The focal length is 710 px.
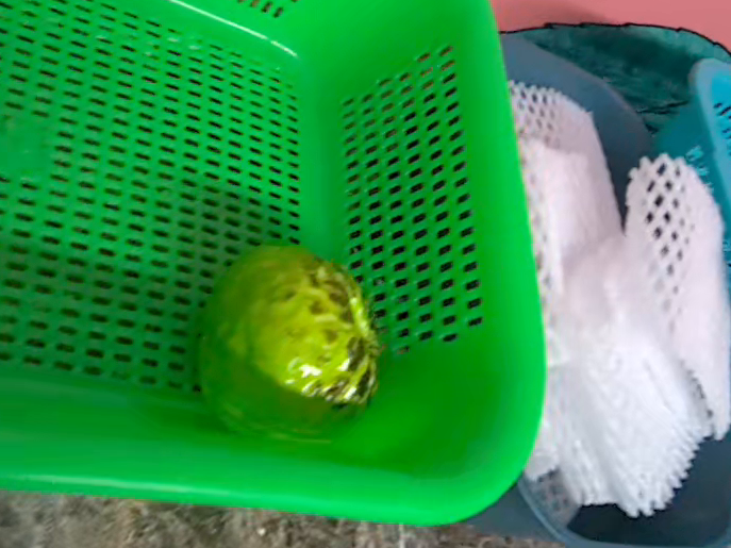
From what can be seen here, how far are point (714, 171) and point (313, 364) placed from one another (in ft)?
0.884

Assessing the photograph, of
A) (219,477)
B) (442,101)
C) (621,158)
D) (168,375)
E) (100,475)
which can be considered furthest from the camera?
(621,158)

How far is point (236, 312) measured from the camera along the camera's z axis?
0.261 meters

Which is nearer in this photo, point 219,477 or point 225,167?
point 219,477

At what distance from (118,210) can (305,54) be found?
139 mm

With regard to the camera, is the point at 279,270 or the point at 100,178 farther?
the point at 100,178

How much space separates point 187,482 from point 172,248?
0.138 m

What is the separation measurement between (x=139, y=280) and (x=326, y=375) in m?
0.092

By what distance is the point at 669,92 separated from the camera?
0.622 meters

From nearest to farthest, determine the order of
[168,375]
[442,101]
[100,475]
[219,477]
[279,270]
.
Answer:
[100,475] → [219,477] → [279,270] → [168,375] → [442,101]

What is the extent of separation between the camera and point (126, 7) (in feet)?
1.060

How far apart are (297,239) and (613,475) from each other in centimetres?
17.1

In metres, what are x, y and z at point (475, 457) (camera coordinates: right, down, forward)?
(0.034, 0.057, 0.259)

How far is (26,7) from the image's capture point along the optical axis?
29.0 cm

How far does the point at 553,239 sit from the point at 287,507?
0.192m

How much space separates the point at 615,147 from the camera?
46.1 cm

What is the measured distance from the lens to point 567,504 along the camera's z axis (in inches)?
13.80

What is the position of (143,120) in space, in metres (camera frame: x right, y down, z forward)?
(-0.103, -0.066, 0.312)

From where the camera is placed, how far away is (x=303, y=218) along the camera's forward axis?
35.1 centimetres

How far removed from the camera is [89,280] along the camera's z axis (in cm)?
27.6

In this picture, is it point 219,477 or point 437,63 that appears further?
point 437,63

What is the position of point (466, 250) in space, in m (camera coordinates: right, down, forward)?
(0.038, -0.010, 0.305)

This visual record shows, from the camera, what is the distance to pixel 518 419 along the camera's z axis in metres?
0.270
